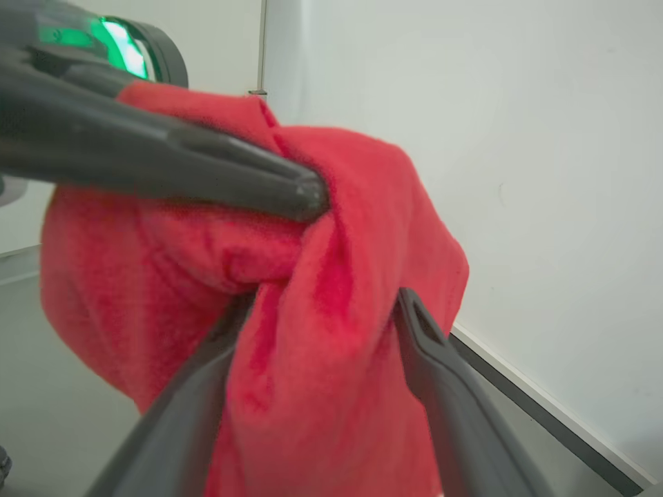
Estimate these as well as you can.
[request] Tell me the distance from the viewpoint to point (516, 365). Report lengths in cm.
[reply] 66.0 cm
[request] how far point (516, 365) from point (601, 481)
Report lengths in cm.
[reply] 24.4 cm
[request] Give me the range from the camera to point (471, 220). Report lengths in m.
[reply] 0.672 m
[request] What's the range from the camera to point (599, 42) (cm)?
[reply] 45.5 cm
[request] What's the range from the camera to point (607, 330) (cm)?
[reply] 51.7 cm
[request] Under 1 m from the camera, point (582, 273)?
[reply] yes
